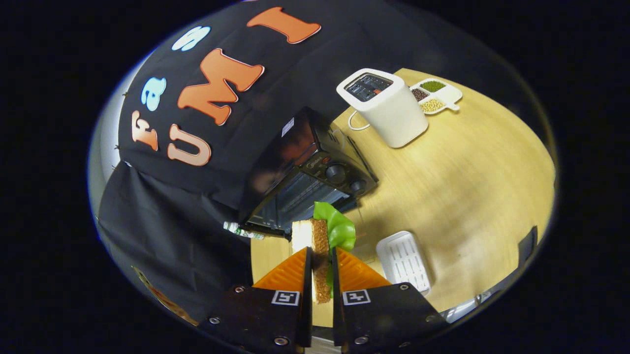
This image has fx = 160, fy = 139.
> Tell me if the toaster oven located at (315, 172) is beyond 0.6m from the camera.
No
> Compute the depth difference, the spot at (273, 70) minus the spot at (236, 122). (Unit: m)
Roughly -0.157m
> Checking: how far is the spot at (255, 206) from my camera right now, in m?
Roughly 0.317m
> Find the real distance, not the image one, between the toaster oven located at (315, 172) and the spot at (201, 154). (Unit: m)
Roughly 0.776m
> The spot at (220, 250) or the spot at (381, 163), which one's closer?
The spot at (381, 163)
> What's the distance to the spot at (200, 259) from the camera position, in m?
Roughly 0.659m
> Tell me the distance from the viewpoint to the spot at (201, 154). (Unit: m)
Roughly 0.686m
